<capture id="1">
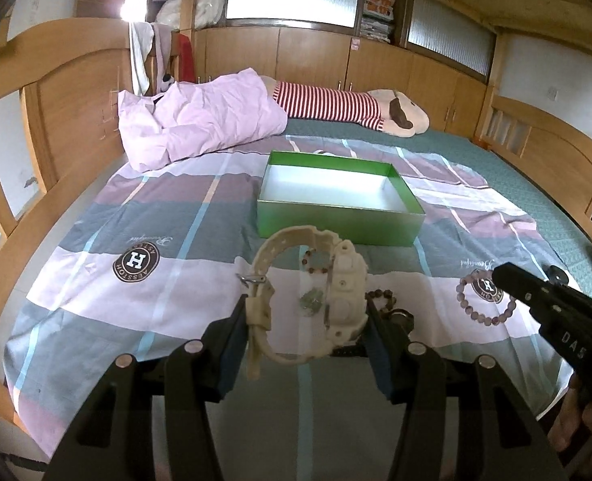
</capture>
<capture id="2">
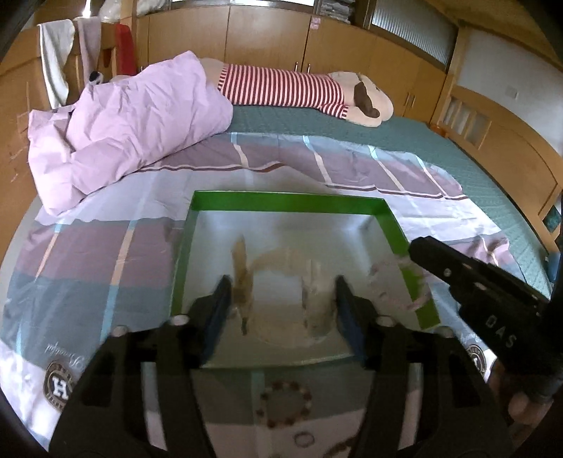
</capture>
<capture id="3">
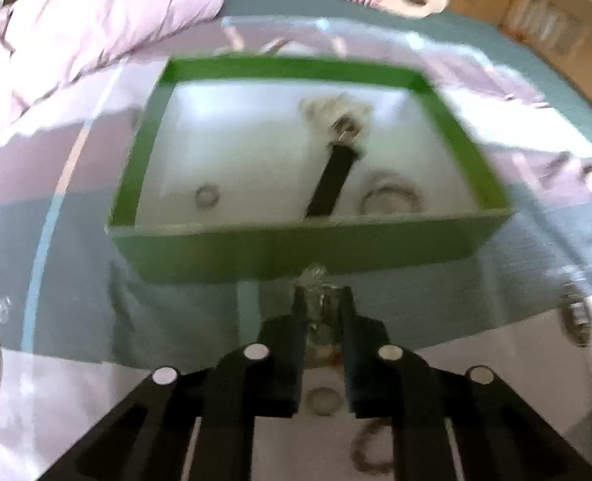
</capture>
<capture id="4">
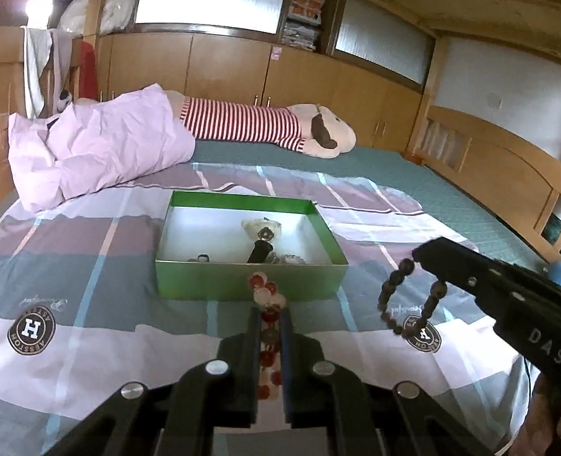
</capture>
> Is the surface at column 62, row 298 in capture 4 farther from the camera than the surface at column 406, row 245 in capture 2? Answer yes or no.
yes
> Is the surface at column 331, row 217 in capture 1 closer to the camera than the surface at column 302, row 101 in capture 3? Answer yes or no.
no
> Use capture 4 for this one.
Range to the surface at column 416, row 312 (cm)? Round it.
43
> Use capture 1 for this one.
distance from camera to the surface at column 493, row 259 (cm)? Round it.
37
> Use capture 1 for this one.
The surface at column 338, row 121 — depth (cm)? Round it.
105
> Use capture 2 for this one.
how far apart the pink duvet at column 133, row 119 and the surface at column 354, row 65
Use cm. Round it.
108
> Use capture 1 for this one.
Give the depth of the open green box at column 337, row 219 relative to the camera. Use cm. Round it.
37
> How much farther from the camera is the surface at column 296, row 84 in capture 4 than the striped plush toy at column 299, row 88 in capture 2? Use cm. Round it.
52
